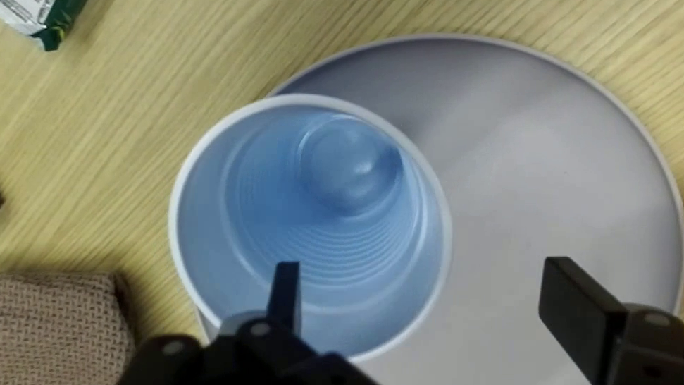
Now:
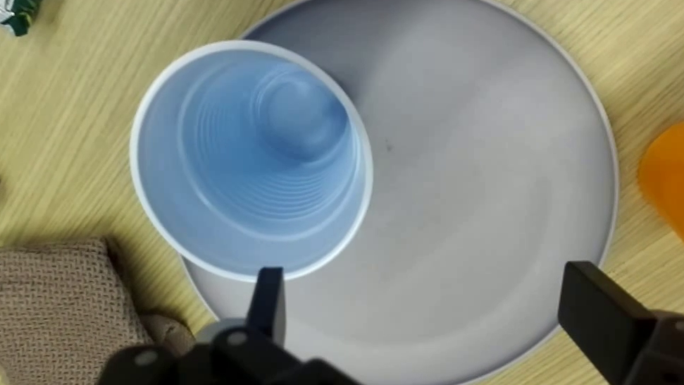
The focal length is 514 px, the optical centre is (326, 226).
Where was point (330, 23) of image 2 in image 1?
[390, 72]
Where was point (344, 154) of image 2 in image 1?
[395, 211]
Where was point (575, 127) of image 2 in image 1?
[643, 209]
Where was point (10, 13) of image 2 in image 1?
[42, 25]
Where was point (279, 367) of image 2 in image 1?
on the gripper
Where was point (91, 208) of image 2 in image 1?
[102, 240]
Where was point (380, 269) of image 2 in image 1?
[410, 337]
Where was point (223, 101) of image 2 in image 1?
[269, 147]
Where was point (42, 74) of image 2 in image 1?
[67, 92]
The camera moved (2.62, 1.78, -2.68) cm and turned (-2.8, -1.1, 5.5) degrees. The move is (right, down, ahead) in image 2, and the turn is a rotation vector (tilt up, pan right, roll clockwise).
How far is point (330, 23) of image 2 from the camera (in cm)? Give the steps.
In image 1: (390, 72)
Lens distortion: small
With the camera's turn undone = (390, 72) rotated by (2.8, 1.1, -5.5) degrees = (385, 38)
Shift in x = 385 - 330 = 55 px
Pixels from centre = 385 - 326 = 59 px
Depth = (focal length * move right - pixels from centre * move ahead) / shift = (514 * 2.62 - 59 * (-2.68)) / 55 = (1346.68 - (-158.12)) / 55 = 1504.8 / 55 = 27.4 cm
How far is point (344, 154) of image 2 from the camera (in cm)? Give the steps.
In image 1: (395, 211)
Lens distortion: small
With the camera's turn undone = (395, 211) rotated by (2.8, 1.1, -5.5) degrees = (402, 179)
Shift in x = 402 - 344 = 58 px
Pixels from centre = 402 - 326 = 76 px
Depth = (focal length * move right - pixels from centre * move ahead) / shift = (514 * 2.62 - 76 * (-2.68)) / 58 = (1346.68 - (-203.68)) / 58 = 1550.36 / 58 = 26.7 cm
